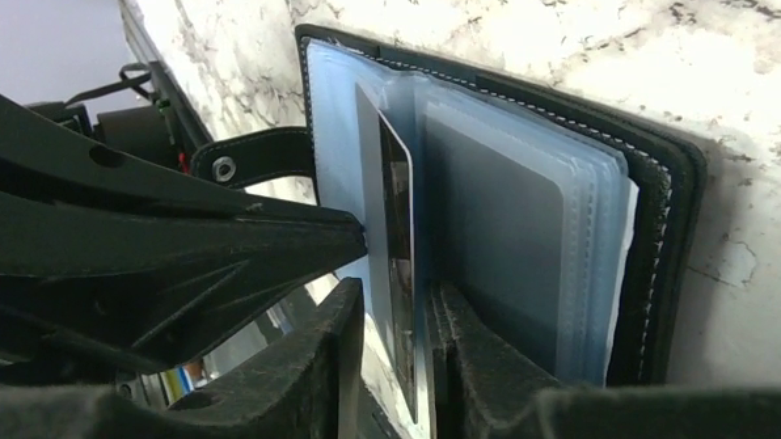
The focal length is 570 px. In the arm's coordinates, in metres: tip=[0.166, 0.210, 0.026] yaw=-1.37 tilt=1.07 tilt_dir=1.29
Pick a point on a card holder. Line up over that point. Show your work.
Card holder: at (666, 171)
Spot straight below the gripper: (411, 282)
Error right in the picture: about 0.062 m
Error up in the picture: about 0.051 m
Picture right, in the arm's axes = (cos(yaw), sin(yaw)) = (cos(-1.37), sin(-1.37)) = (0.199, -0.980)
Picture up, in the arm's axes = (-sin(yaw), cos(yaw)) = (0.980, 0.199)
Move = error right * picture right + error up * picture up = 0.062 * (0.199, -0.980) + 0.051 * (0.980, 0.199) = (0.062, -0.051) m
Target = tip + move = (0.166, 0.210) + (0.062, -0.051) = (0.228, 0.159) m
Length of the move = sqrt(0.062^2 + (-0.051)^2) = 0.080 m
Lined up to begin with (within 0.02 m)? 0.080 >= 0.02, so no
